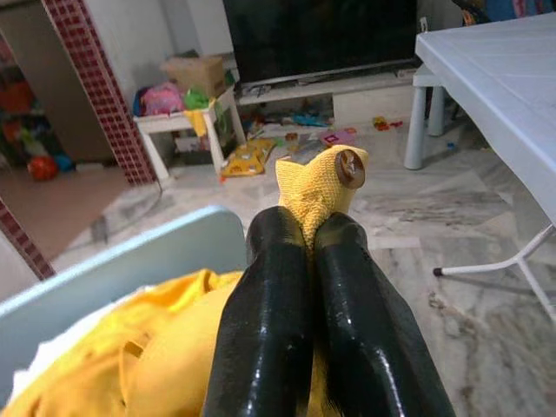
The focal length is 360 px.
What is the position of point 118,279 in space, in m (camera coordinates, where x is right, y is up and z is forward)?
(-0.203, -0.090, 0.440)

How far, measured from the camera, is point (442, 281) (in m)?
1.118

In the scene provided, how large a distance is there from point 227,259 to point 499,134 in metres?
0.394

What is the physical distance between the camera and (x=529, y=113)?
0.410 metres

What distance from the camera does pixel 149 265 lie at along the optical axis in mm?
457

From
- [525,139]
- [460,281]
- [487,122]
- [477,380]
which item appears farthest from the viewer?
[460,281]

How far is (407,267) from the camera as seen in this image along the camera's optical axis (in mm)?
1194

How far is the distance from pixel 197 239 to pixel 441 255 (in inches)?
39.18

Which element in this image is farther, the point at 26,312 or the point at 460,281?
the point at 460,281

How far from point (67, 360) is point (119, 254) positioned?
0.510ft

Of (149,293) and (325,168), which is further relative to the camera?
(149,293)

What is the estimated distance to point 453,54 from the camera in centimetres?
69.4

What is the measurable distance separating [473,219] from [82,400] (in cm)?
140.6

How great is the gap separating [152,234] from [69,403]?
237mm

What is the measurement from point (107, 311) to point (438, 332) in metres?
0.891

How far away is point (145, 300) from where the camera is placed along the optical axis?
0.397 m

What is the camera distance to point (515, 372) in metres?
0.866

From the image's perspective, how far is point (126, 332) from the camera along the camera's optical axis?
1.056ft

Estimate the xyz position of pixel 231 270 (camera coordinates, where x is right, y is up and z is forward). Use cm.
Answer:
(-7.3, -9.3, 52.4)

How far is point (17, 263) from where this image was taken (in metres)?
1.225

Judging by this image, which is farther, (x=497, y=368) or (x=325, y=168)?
(x=497, y=368)

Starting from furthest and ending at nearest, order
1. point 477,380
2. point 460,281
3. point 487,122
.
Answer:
1. point 460,281
2. point 477,380
3. point 487,122

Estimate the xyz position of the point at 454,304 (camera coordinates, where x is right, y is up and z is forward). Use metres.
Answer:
(0.517, -0.288, 1.043)
